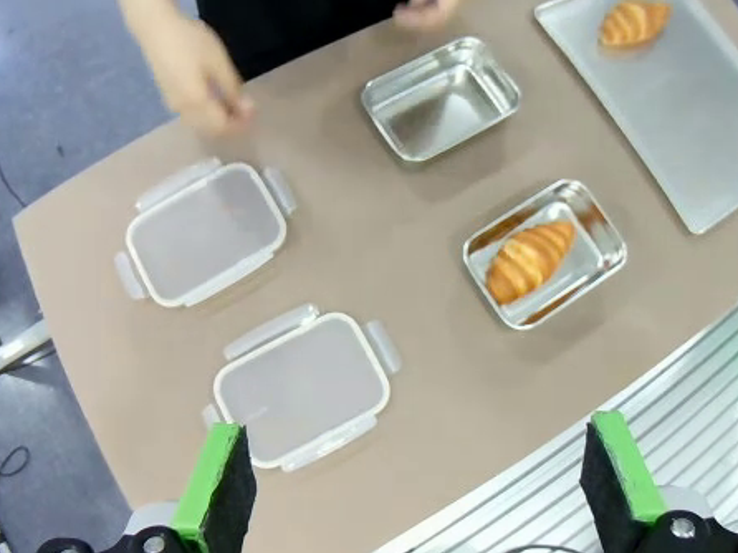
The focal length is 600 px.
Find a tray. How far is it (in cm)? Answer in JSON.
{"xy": [685, 96], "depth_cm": 83.3}
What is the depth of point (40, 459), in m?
1.427
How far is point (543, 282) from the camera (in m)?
0.701
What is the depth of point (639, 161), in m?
0.795
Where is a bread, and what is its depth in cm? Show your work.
Pixel: (530, 257)
Endpoints: (510, 239), (549, 277)
Span in the image = √((549 − 510)² + (277 − 239)²) = 54 px
Actual span ≈ 6.4 cm
Depth = focal length × actual span ÷ span in the image = 600 × 6.4 ÷ 54 = 71.1 cm
